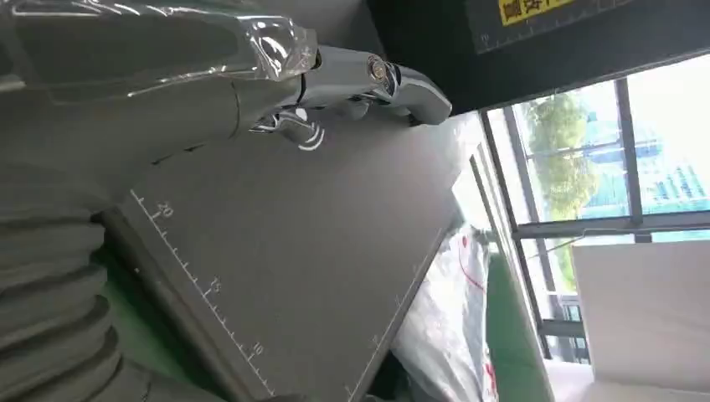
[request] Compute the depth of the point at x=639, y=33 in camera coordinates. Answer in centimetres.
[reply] 27.9 cm
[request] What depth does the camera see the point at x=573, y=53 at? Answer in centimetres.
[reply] 30.3 cm
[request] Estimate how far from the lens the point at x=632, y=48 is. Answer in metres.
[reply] 0.285 m
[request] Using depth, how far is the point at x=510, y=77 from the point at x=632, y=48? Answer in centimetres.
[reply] 9.3 cm
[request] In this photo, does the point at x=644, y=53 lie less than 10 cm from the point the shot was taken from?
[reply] Nope
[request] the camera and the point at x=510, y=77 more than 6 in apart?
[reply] Yep
